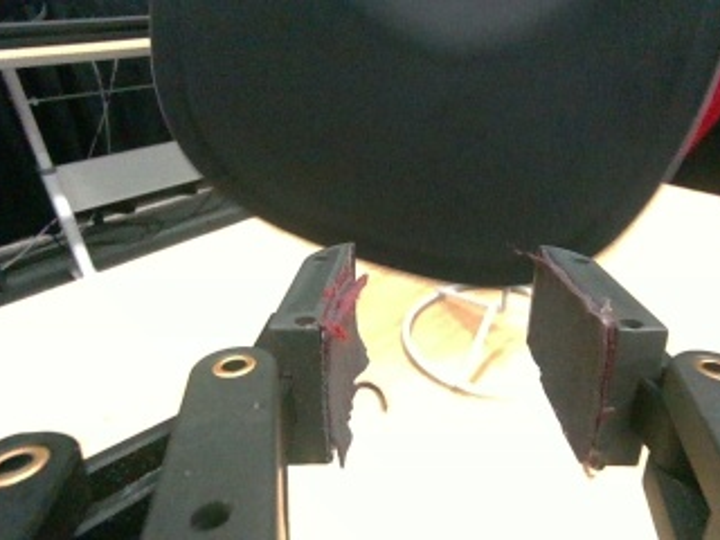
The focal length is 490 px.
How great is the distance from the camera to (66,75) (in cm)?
167.2

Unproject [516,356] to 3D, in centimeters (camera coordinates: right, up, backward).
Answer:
(11.2, -6.2, -34.3)

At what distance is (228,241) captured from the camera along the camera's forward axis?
53.3 cm

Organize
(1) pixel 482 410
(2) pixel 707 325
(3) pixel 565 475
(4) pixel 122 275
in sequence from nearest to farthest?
(3) pixel 565 475, (1) pixel 482 410, (2) pixel 707 325, (4) pixel 122 275

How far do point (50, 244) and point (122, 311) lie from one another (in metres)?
1.80

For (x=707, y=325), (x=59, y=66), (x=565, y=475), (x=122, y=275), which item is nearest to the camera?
(x=565, y=475)

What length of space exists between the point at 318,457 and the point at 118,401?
11.82 inches

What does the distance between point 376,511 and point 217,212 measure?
6.700ft

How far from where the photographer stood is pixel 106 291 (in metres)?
0.46

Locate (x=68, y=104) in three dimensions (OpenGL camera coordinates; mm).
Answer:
(-987, 563, -1742)

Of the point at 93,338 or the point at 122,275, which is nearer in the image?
the point at 93,338

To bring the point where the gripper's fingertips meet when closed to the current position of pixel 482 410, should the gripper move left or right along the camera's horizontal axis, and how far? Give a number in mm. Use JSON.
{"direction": "right", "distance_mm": 58}

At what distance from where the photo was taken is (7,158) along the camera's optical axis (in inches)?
70.76

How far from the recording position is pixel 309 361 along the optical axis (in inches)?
3.01

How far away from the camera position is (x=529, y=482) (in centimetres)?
25.5

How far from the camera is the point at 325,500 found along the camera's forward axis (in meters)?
0.26

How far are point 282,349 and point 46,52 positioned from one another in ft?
3.81

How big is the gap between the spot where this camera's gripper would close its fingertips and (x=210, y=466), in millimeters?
70

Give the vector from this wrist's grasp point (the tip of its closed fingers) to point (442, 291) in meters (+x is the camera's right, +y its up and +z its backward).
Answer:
(0.052, -0.011, -0.304)

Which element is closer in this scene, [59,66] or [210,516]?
[210,516]

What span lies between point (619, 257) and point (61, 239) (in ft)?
6.61

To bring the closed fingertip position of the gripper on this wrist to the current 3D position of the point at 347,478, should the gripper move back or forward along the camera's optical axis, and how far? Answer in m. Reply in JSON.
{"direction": "forward", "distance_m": 0.155}

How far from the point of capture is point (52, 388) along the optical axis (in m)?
0.35

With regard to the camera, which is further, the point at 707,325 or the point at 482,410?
the point at 707,325

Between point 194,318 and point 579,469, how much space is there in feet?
1.01

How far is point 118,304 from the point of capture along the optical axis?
43.9cm

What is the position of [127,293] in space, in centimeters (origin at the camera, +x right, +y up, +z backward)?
(-20.6, -2.1, -45.3)
